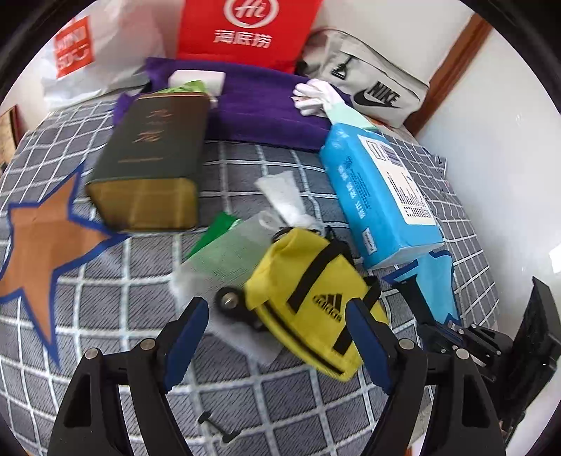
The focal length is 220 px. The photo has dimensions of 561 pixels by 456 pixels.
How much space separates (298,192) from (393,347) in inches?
6.60

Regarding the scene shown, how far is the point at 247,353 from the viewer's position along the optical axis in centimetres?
13.2

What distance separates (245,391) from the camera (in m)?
0.119

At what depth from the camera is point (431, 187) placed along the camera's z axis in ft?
1.147

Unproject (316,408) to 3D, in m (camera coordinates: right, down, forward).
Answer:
(0.029, 0.123, 0.125)

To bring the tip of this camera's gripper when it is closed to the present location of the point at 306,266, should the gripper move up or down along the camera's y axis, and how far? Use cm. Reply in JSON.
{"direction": "up", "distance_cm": 2.0}

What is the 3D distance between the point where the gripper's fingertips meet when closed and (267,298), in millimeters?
14

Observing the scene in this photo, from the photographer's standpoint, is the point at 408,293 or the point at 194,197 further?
the point at 408,293

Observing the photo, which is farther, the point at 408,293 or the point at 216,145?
the point at 216,145

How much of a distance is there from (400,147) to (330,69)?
0.740 feet

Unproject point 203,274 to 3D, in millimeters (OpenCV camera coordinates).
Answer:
(-50, 21, 140)

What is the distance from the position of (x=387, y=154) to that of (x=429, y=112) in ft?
1.955

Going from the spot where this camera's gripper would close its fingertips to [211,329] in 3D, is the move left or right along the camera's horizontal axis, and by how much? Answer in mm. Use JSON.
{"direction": "left", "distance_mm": 42}

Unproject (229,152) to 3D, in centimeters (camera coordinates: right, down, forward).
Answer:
(-5.1, -9.7, 21.2)

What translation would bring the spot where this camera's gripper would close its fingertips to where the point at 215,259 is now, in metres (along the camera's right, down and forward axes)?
(-0.043, -0.024, 0.017)

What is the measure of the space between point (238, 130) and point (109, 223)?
160mm

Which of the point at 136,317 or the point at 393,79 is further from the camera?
the point at 393,79

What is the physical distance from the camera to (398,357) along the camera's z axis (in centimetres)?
6.3

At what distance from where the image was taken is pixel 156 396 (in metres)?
0.044

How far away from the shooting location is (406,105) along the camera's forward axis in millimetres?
378

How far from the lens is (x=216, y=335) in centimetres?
13.1

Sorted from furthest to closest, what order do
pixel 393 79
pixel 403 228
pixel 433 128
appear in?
pixel 433 128 > pixel 393 79 > pixel 403 228

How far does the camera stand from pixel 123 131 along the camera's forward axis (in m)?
0.112

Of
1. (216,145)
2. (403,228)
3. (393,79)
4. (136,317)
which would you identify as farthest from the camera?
(393,79)

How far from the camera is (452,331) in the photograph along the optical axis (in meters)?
0.153

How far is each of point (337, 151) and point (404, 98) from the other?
379mm

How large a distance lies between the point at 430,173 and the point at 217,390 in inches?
21.38
